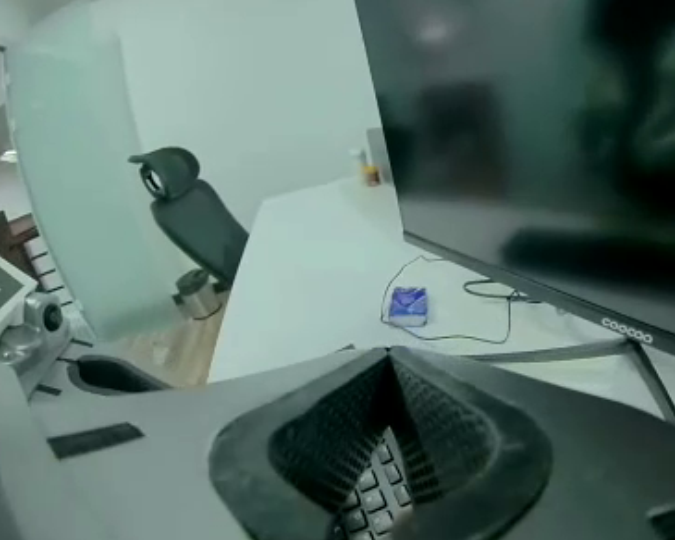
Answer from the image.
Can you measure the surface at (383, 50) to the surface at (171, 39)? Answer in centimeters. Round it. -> 220 cm
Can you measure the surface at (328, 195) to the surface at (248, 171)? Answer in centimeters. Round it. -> 94 cm
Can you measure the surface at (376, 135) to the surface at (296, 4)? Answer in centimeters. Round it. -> 144 cm
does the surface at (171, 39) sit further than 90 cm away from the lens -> Yes
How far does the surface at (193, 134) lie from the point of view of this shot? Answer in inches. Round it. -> 69 in
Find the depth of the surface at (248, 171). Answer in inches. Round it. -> 75 in
